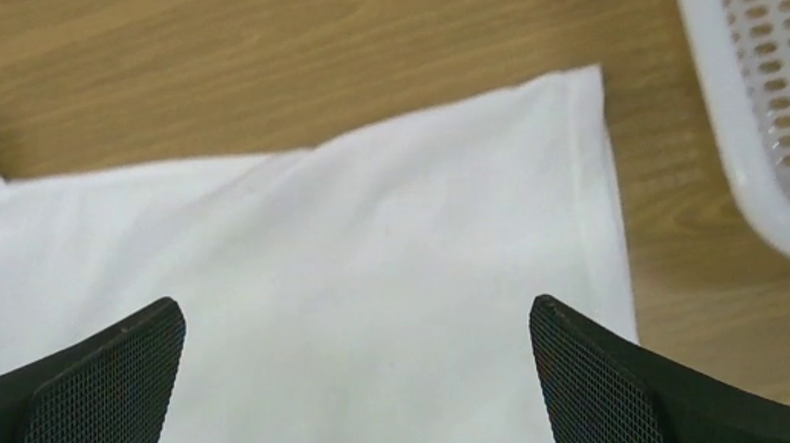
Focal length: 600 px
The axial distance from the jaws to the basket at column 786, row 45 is 178 millimeters.
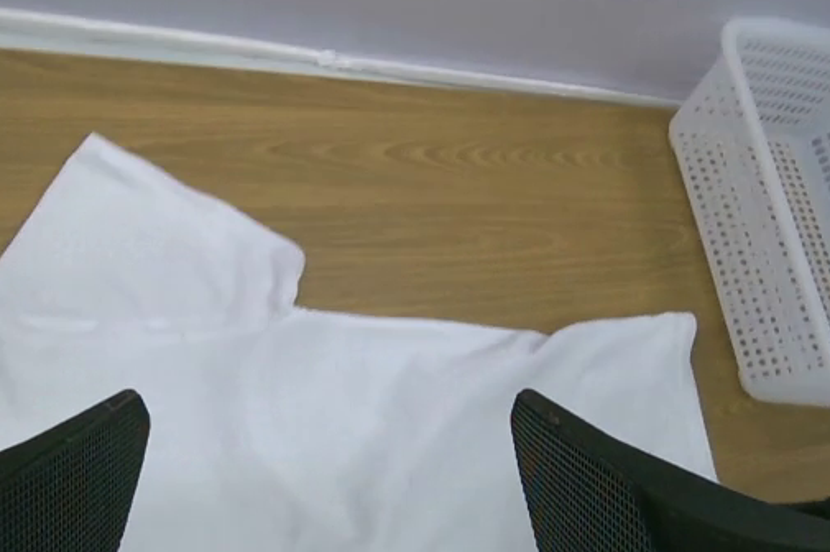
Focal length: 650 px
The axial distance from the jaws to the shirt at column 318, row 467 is 108 millimeters.
